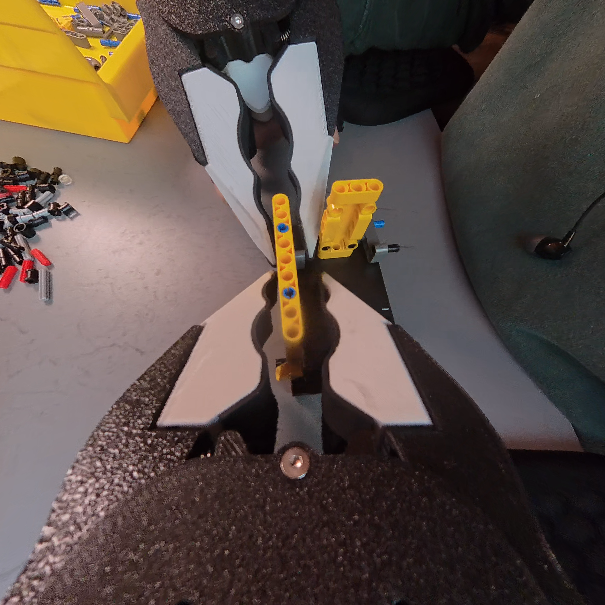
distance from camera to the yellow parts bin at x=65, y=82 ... 17.6 cm
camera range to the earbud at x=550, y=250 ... 14.4 cm
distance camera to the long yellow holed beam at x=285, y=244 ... 12.2 cm
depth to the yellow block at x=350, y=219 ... 13.4 cm
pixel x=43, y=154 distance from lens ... 21.3 cm
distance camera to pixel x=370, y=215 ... 12.6 cm
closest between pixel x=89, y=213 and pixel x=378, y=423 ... pixel x=378, y=423
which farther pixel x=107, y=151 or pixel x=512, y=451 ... pixel x=107, y=151
